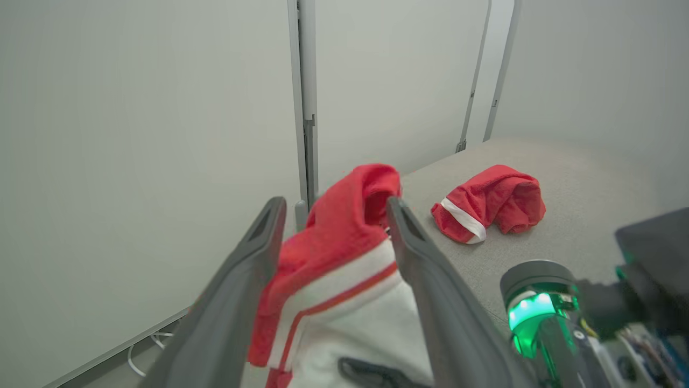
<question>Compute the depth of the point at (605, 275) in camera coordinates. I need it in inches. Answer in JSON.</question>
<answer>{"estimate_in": 15.2}</answer>
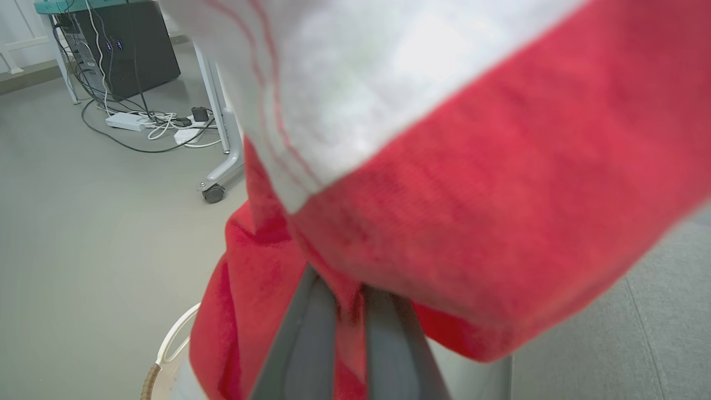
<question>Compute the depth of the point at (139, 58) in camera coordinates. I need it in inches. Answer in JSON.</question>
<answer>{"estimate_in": 61.4}</answer>
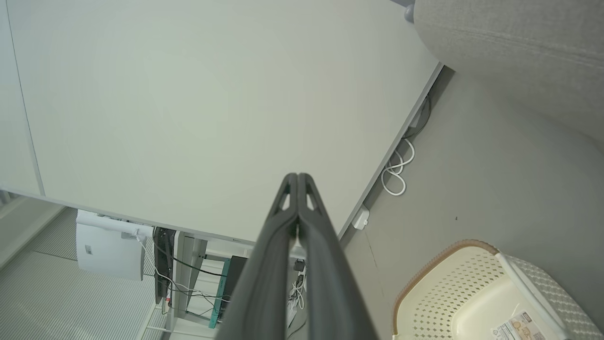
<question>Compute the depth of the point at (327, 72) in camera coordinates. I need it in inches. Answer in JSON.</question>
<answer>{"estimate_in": 25.5}</answer>
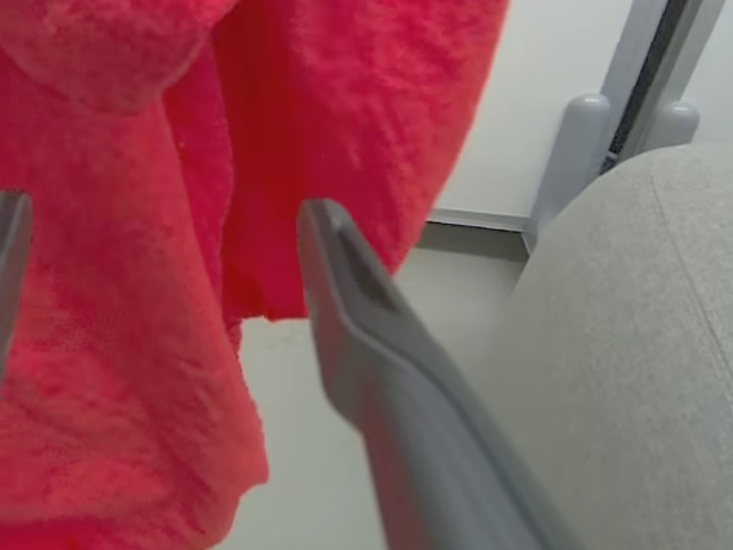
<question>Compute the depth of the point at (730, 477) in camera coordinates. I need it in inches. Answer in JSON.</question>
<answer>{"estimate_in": 12.3}</answer>
